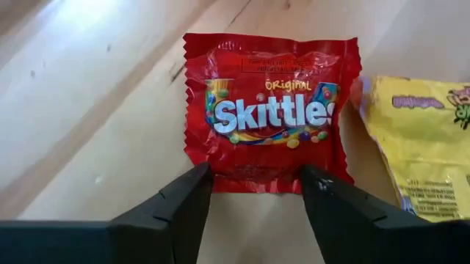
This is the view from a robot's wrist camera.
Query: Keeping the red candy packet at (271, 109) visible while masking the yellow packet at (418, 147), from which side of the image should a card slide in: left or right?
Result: right
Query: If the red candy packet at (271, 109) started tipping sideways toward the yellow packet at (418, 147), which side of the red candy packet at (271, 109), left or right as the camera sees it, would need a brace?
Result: right
